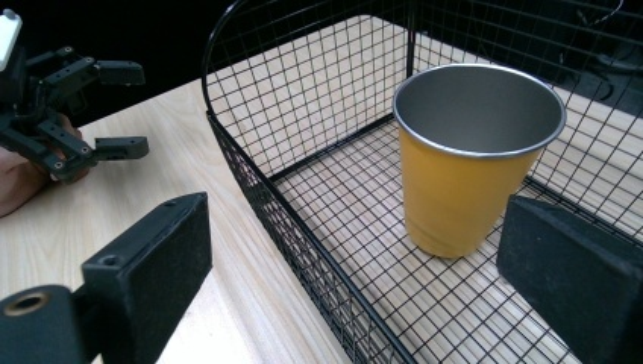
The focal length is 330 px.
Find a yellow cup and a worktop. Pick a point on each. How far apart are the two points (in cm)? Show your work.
Yellow cup: at (469, 176), depth ≈ 16.2 cm
Worktop: at (152, 175), depth ≈ 35.8 cm
Offset in the image plane ≈ 25.7 cm
Depth offset = 35.8 − 16.2 = 19.6 cm
Total distance = √(offset in the image plane² + depth offset²) = √(25.7² + 19.6²) = 32.3 cm
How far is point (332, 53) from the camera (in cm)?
49.8
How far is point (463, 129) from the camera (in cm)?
23.0
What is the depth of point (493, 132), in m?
0.217
